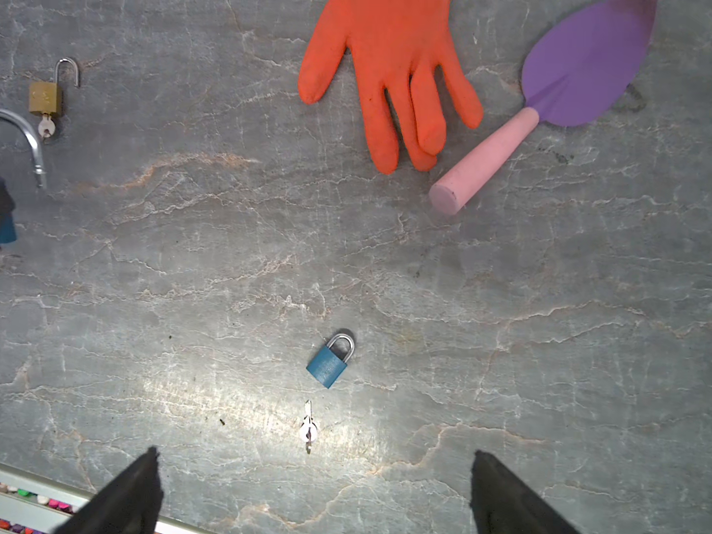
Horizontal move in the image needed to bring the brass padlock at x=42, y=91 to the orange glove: right.
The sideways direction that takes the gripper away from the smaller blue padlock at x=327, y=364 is left.
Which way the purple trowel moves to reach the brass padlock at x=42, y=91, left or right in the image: left.
